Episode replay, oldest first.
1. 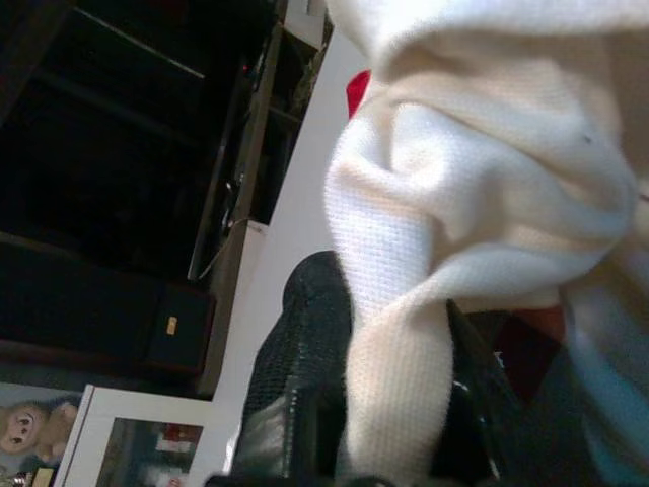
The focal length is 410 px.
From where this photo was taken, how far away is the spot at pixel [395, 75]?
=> It's about 7.3 cm away.
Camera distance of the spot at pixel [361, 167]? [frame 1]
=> About 6.4 cm from the camera.
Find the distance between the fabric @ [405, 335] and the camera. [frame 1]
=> About 5.6 cm.
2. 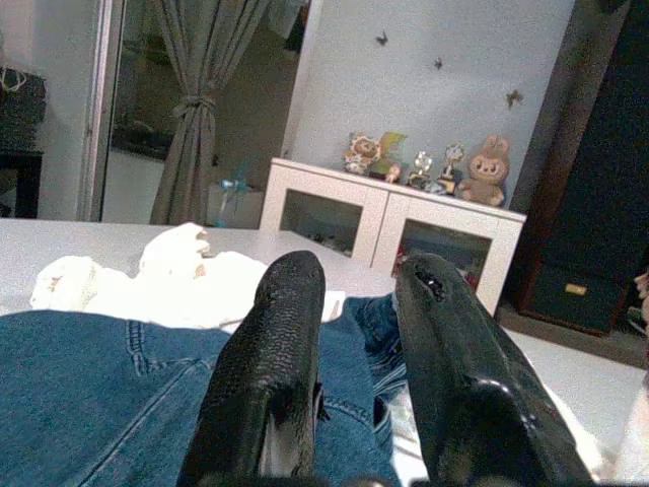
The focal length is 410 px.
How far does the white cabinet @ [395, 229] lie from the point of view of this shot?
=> The white cabinet @ [395, 229] sits about 118.8 cm away.
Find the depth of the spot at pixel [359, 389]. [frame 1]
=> It's roughly 5.6 cm from the lens.
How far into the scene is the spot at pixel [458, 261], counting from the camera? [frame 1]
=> Estimated at 6.2 cm.
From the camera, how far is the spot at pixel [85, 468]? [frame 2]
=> 17.4 cm from the camera.
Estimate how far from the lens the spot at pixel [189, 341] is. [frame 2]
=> 28.8 cm or so.
